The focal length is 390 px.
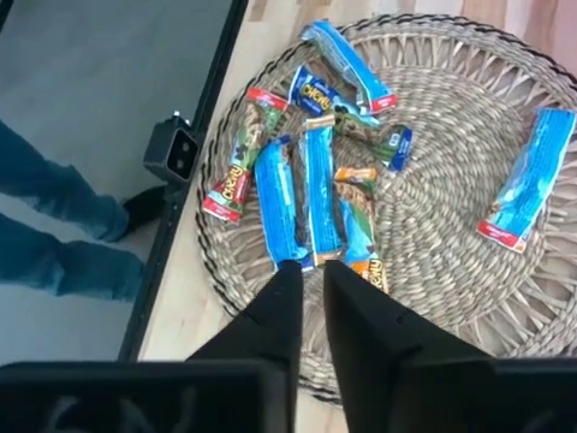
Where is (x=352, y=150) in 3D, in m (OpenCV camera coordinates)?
(0.060, -0.062, 0.369)

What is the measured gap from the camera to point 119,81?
1.491 meters

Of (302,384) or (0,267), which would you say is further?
(0,267)

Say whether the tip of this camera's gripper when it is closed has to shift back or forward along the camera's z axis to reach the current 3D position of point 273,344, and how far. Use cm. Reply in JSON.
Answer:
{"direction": "back", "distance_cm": 4.7}

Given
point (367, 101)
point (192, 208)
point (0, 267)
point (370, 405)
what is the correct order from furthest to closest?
point (0, 267) > point (192, 208) > point (367, 101) > point (370, 405)

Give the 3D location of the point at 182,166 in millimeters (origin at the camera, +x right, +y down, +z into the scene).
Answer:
(-102, -48, 373)

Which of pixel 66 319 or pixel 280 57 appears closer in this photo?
pixel 280 57

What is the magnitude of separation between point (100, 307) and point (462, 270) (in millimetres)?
1260

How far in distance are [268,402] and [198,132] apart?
15.91 inches

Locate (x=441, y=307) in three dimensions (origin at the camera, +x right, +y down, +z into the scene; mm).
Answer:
(124, 73, 318)

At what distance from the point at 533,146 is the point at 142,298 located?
0.369 metres

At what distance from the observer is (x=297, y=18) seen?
427 mm

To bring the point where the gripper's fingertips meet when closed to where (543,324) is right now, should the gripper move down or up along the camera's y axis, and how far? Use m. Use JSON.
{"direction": "down", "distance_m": 0.065}

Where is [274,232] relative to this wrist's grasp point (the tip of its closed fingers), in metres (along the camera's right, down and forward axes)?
(-0.021, -0.004, 0.228)

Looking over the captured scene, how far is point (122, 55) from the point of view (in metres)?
1.523

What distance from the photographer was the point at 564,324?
0.298 meters

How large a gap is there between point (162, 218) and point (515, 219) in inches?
12.52

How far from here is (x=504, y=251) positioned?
1.047ft

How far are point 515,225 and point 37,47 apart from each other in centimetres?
196.1

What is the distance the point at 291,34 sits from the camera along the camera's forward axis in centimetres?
42.3

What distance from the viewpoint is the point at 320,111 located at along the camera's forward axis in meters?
0.368

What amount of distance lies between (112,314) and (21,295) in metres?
0.384

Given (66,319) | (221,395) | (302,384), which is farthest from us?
(66,319)

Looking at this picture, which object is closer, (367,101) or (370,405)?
(370,405)

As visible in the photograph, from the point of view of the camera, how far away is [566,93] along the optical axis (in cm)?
34.1

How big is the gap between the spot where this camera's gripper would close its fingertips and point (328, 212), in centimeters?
23.3

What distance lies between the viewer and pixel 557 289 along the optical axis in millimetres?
306
